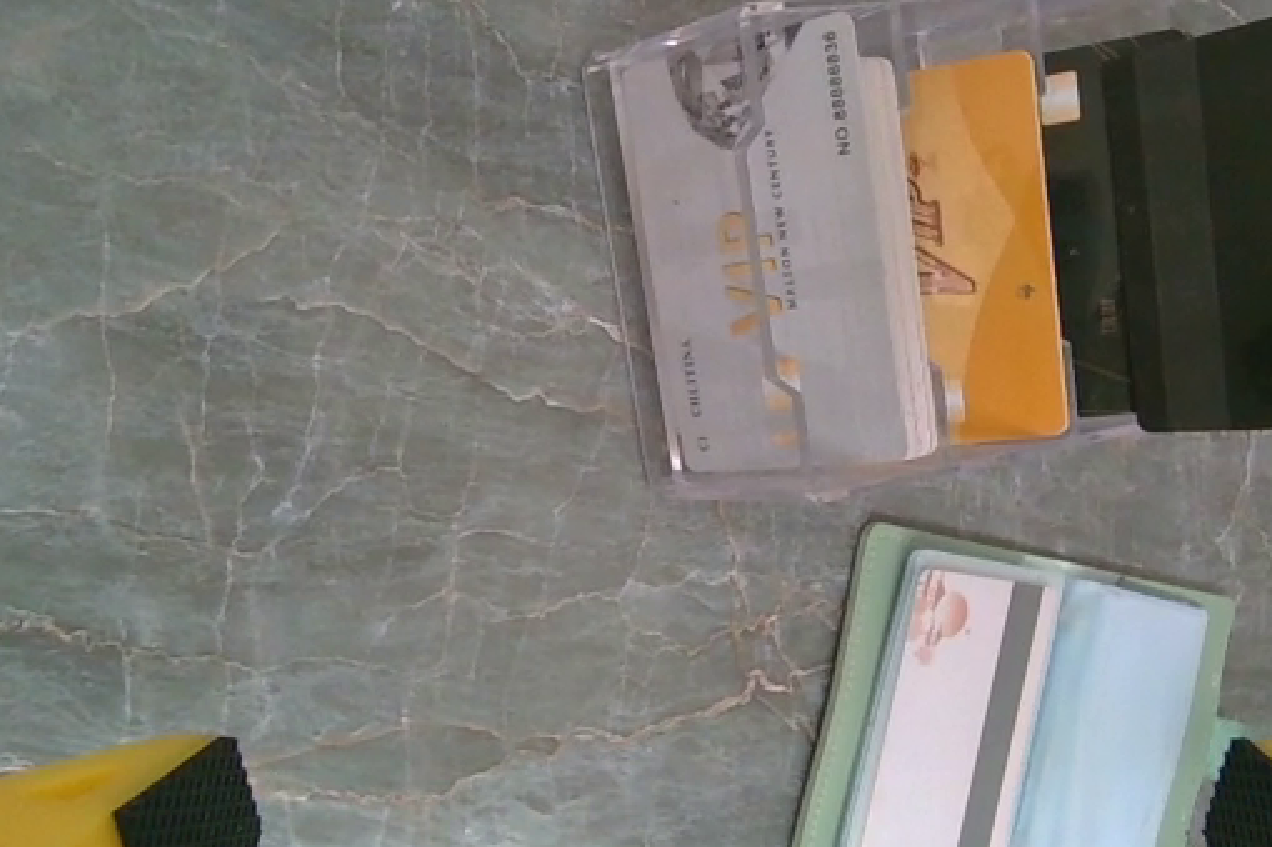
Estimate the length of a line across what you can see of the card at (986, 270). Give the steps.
True size: about 8.4 cm
Edges: (965, 62), (1003, 437)
Size in the image = sqrt((1003 - 965)^2 + (437 - 62)^2) = 377 px
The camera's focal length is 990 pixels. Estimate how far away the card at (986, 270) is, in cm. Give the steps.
Distance = focal length * true size / size in the image = 990 * 8.4 / 377 = 22.1 cm
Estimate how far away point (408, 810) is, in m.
0.22
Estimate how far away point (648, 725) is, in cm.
24.6
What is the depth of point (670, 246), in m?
0.22
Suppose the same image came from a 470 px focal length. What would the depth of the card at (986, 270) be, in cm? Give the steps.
Distance = focal length * true size / size in the image = 470 * 8.4 / 377 = 10.5 cm
